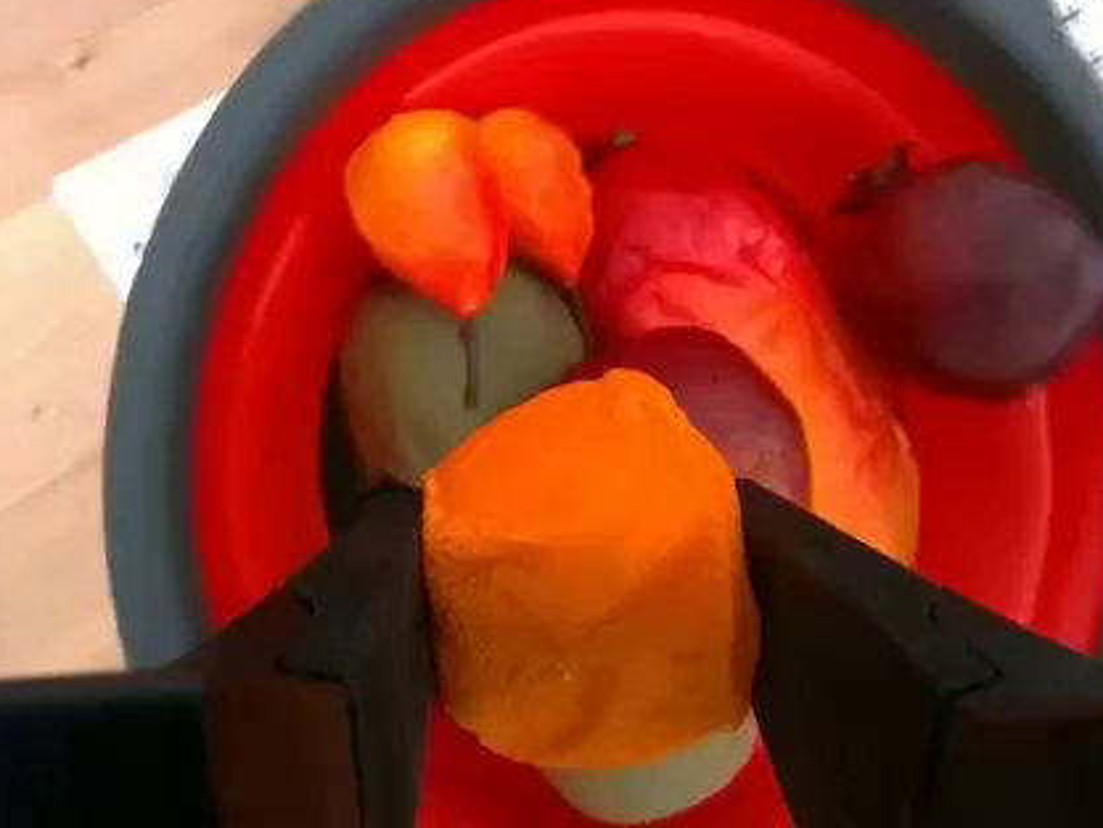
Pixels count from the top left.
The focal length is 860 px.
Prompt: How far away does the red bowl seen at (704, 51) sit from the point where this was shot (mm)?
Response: 175

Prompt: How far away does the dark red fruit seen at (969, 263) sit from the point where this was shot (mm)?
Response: 155

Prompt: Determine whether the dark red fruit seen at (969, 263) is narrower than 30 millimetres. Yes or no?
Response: no

